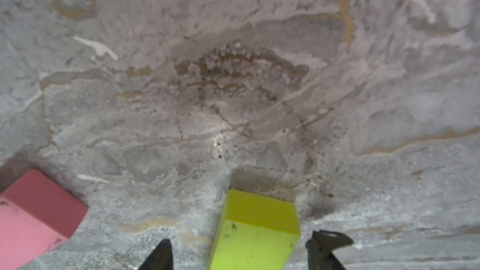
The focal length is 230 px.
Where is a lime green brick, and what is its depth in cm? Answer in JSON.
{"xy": [258, 232], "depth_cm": 8.5}
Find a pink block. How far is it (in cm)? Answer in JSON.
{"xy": [31, 219], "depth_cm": 8.7}
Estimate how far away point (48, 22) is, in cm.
6.7
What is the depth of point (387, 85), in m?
0.071
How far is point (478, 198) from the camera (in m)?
0.092
